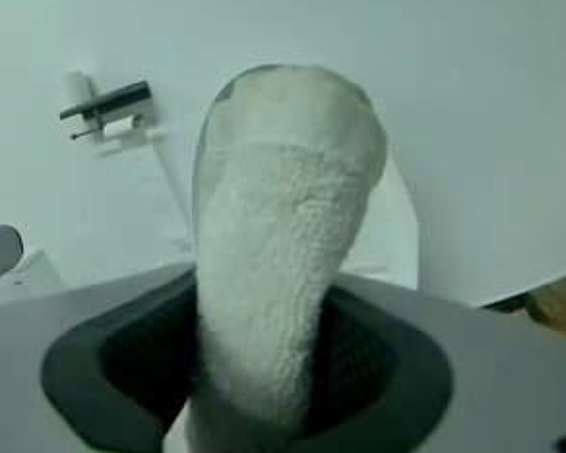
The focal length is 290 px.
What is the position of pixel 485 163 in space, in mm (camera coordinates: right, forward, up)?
(522, 680, 127)

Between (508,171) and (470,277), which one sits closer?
(508,171)

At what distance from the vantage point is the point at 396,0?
1.630 feet

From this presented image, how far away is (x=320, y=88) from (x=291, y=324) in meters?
0.064

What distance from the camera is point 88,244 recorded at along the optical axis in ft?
3.492

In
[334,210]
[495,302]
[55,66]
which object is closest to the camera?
[334,210]

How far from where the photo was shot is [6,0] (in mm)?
555

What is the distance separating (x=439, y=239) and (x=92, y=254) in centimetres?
123.1

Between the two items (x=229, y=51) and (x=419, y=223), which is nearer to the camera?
(x=229, y=51)

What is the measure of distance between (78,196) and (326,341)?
1.142 meters

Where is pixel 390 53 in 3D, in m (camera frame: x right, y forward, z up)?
(0.255, 0.564, 0.370)

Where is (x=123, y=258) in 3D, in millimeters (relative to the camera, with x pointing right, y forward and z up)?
(-596, 1058, -150)

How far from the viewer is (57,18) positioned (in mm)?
586

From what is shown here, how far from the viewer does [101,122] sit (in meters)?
0.679

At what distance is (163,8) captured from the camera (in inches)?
21.88

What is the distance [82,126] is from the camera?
2.562 feet

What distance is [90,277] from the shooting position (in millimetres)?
1178

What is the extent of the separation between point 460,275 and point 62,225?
143.6 cm

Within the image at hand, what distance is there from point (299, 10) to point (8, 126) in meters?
1.196

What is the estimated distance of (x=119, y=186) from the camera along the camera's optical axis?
878mm

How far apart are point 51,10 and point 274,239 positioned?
42.49 inches

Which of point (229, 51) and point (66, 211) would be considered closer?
point (229, 51)

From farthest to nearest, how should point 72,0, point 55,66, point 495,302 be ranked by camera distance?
point 495,302 > point 55,66 > point 72,0
